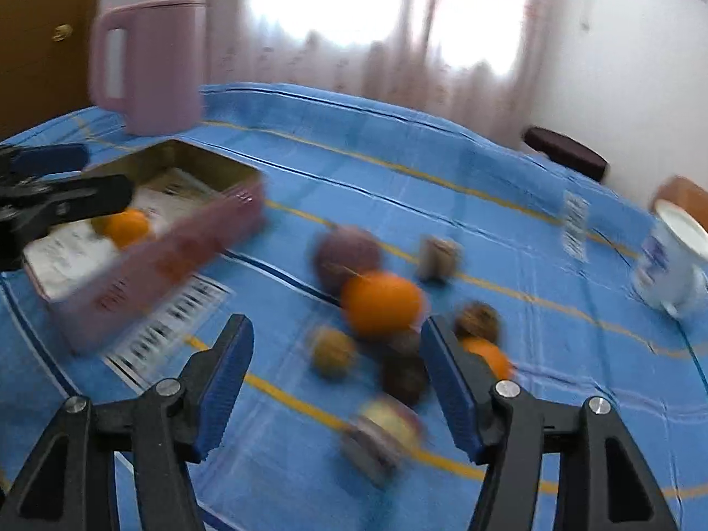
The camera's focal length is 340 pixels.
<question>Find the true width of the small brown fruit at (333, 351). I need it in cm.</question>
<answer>Probably around 2.5 cm.</answer>
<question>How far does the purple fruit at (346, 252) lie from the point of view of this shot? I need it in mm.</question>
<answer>Somewhere near 206 mm.</answer>
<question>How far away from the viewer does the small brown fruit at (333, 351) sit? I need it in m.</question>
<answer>Roughly 0.172 m.</answer>
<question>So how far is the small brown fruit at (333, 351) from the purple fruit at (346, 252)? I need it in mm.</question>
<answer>I'd say 62 mm.</answer>
